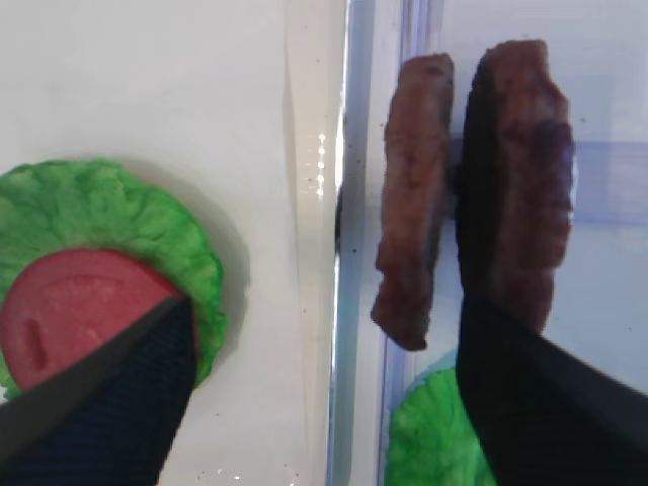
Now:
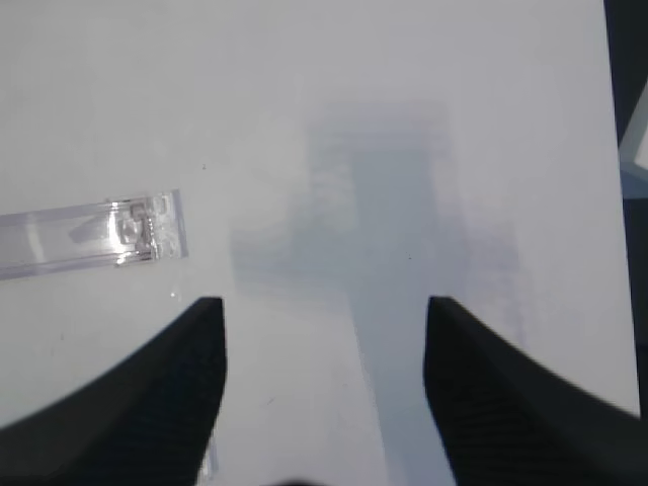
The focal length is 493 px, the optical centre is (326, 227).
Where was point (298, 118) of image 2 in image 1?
out of view
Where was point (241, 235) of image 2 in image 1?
out of view
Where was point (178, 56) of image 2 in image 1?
out of view
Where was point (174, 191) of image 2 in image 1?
out of view
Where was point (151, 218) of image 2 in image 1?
out of view
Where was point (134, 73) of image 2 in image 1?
out of view
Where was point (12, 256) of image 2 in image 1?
[618, 195]
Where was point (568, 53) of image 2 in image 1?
out of view
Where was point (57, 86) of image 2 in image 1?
out of view
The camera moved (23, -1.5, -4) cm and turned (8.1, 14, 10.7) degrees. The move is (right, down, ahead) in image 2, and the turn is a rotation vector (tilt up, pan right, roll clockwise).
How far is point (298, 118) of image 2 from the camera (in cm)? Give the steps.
Same point in image 1: out of view, so can't triangulate
Depth by eye ≈ 28.2 cm
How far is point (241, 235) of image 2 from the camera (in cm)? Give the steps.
Same point in image 1: out of view, so can't triangulate
Depth by eye ≈ 28.1 cm
